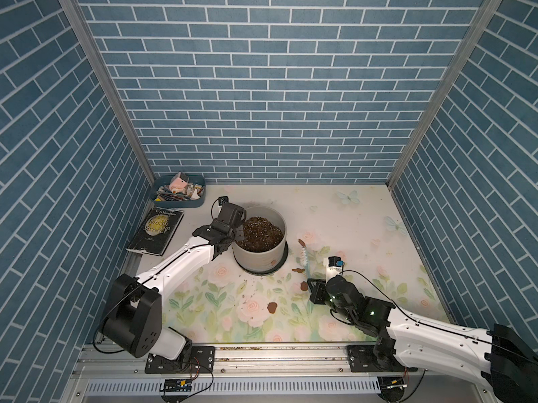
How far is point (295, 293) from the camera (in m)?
0.888
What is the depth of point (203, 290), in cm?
89.2
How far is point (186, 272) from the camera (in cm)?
52.8
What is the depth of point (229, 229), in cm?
66.1
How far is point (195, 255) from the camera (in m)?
0.552
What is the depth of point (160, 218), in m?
1.077
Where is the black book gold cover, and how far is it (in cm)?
(152, 237), 101.2 cm
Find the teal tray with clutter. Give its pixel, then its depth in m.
(178, 190), 1.129 m
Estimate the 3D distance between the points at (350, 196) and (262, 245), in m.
0.546
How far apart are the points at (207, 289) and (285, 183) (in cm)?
65.1
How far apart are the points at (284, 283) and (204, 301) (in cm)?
29.1
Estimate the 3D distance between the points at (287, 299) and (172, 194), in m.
0.687
